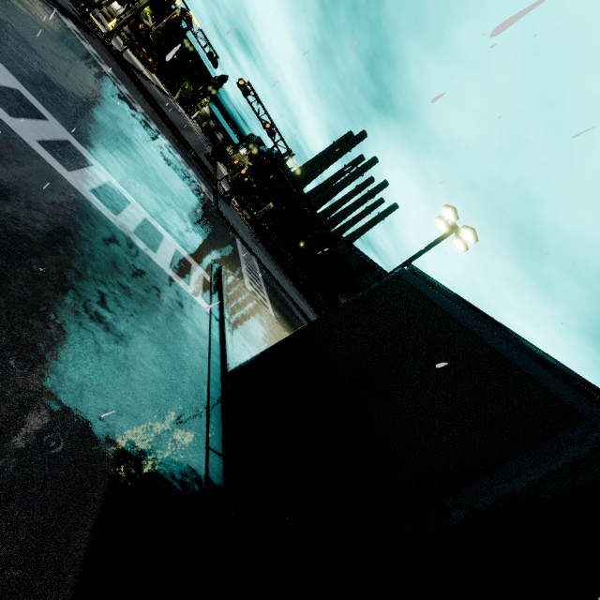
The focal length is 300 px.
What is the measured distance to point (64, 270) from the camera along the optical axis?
530cm

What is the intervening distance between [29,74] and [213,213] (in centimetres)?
1353

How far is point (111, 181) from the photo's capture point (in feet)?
31.4

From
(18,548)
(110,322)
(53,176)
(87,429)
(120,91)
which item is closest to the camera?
(18,548)

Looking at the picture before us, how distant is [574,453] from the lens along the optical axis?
6.06 ft

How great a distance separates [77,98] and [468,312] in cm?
1576

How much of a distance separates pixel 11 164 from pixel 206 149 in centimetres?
7259

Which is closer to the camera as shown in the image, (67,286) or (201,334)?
(67,286)

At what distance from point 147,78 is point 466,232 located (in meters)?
54.4

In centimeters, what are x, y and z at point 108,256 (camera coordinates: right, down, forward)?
(-434, -99, 679)

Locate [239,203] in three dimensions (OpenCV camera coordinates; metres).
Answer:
(-9.01, -14.32, 44.72)

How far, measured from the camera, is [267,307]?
723 inches

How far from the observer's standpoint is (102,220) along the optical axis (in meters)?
7.56

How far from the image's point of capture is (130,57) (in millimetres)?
41750

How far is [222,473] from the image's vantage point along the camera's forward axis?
548 cm

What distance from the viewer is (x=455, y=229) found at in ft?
45.1

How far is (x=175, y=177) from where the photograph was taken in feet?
61.6

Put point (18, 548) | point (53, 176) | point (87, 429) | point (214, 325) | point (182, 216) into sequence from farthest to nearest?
1. point (182, 216)
2. point (214, 325)
3. point (53, 176)
4. point (87, 429)
5. point (18, 548)

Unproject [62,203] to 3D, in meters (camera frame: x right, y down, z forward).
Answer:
(-5.15, -2.08, 6.50)

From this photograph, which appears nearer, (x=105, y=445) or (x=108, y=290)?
(x=105, y=445)

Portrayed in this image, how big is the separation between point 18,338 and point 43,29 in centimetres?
1809

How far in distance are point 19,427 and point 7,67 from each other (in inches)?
414

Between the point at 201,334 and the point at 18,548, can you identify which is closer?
the point at 18,548
